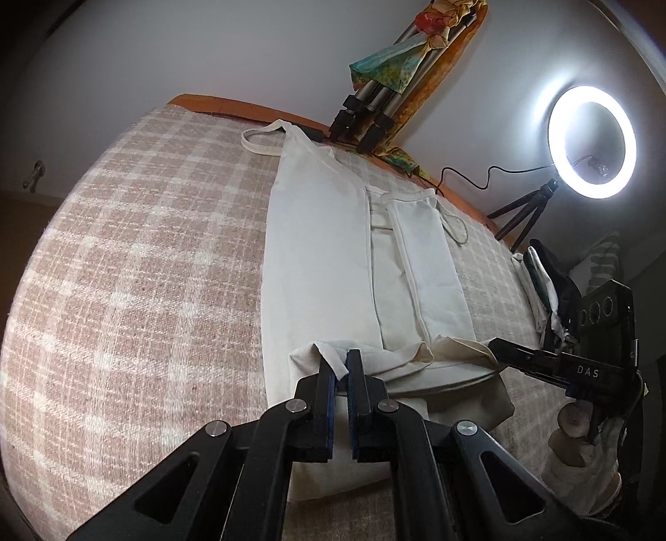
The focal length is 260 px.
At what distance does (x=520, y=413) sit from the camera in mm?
240

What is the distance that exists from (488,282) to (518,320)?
9.8 centimetres

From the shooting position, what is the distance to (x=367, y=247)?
22.4cm

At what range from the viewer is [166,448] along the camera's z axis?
9.5cm

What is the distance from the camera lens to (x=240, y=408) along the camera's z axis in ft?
0.419

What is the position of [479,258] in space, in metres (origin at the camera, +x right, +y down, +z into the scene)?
(0.233, -0.047, 0.364)

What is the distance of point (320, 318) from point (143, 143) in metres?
0.262

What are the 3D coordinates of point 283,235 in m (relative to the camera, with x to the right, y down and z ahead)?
(-0.040, -0.040, 0.192)

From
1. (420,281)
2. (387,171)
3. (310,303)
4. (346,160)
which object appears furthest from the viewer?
(387,171)

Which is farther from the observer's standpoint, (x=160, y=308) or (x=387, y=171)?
(x=387, y=171)

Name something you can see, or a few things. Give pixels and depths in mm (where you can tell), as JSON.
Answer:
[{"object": "lit ring light", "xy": [591, 142]}, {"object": "long white garment", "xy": [321, 250], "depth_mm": 199}, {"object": "plaid bed", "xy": [137, 271], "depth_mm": 134}]

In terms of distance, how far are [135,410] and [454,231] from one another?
1.405 ft

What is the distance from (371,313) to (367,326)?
1.3cm

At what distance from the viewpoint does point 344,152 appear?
0.325 m

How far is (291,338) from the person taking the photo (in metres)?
0.155

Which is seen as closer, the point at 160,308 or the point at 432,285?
the point at 160,308

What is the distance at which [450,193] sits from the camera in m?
0.459

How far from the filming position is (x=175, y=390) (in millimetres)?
115
